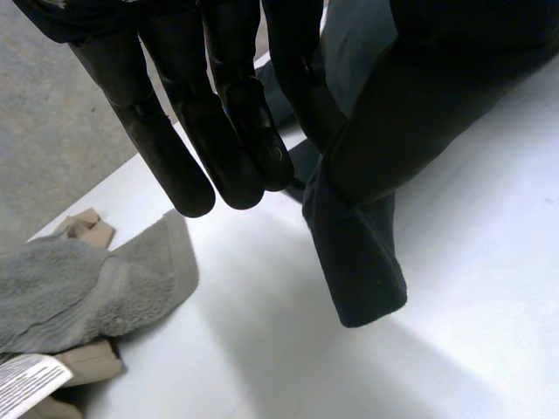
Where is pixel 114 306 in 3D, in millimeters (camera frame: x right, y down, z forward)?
(-120, 69, 248)

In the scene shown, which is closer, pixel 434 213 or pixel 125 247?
pixel 434 213

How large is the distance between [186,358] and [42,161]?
1.622 ft

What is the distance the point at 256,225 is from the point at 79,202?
1.454 feet

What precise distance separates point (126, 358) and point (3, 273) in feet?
0.432

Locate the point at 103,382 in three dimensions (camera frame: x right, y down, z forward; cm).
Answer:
(-12.9, 12.5, 24.8)

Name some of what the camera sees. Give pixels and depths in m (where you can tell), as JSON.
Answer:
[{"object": "white label", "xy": [26, 380], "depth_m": 0.199}, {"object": "garment", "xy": [358, 263]}, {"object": "grey towel", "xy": [88, 289], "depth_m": 0.288}]

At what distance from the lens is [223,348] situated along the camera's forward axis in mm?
224

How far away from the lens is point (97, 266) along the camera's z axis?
0.311 metres

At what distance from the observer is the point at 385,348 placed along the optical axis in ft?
0.579

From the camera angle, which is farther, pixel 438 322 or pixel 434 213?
pixel 434 213

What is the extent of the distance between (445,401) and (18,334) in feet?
0.810

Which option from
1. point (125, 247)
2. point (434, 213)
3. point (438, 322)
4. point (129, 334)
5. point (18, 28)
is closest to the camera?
point (438, 322)

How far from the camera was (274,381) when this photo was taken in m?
0.191

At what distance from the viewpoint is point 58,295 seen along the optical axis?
27.2 cm

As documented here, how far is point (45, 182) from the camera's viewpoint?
0.570 metres

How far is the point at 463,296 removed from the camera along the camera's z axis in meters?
0.176

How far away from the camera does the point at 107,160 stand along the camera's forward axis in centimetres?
61.2
